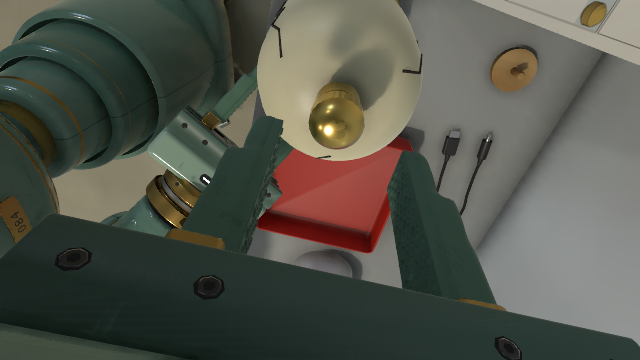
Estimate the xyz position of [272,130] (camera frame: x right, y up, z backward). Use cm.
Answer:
(-1.7, 1.8, -13.5)

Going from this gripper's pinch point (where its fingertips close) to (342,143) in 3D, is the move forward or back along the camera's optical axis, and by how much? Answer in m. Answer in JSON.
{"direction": "forward", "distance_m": 0.023}

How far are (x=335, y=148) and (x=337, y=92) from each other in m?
0.026

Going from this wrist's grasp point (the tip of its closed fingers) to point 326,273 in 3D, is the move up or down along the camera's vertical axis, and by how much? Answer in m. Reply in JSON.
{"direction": "down", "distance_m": 0.027}

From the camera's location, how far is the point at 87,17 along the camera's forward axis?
26.64 inches

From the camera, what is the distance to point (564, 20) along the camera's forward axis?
28.3cm

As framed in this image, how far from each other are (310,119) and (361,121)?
24 millimetres

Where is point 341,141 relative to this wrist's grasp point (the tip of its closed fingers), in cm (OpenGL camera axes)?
(0.3, 0.8, -2.2)

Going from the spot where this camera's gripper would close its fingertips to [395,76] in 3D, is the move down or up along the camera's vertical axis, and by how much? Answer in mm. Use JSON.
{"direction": "up", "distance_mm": 45}

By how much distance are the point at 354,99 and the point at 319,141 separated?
0.026 metres

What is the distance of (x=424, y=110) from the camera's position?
47.5 cm

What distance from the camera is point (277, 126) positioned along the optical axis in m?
0.138

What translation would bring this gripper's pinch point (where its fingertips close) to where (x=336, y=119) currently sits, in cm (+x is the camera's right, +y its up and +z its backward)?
(0.0, 1.7, -1.6)

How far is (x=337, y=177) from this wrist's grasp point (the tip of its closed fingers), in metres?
0.380

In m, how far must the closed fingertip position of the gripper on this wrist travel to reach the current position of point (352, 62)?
0.063

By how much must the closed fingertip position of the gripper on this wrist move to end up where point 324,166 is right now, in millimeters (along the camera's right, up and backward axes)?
(-1, 9, -371)

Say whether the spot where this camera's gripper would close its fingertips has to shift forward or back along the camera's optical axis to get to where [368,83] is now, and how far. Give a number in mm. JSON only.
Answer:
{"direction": "forward", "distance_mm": 42}

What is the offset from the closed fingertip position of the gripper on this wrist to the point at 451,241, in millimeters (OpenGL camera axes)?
(30, -27, 48)

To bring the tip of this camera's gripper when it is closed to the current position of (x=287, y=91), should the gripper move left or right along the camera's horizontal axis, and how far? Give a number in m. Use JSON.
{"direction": "left", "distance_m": 0.025}

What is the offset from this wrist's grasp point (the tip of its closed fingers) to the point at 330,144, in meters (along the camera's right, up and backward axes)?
(-0.002, 0.007, -0.024)
